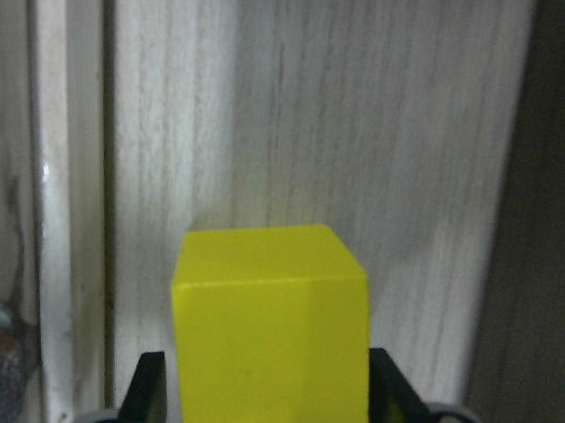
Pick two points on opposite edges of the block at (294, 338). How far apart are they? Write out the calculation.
Real span ≈ 4.9 cm
Endpoints: (174, 338), (368, 338)
Span in the image = 368 − 174 = 194 px
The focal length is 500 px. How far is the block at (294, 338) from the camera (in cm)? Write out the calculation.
Depth = focal length × real span / span in the image = 500 × 4.9 / 194 = 12.6 cm
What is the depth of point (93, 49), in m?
0.142
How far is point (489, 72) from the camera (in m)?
0.161
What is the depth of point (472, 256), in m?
0.174
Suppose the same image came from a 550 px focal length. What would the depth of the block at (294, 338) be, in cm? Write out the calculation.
Depth = focal length × real span / span in the image = 550 × 4.9 / 194 = 13.9 cm
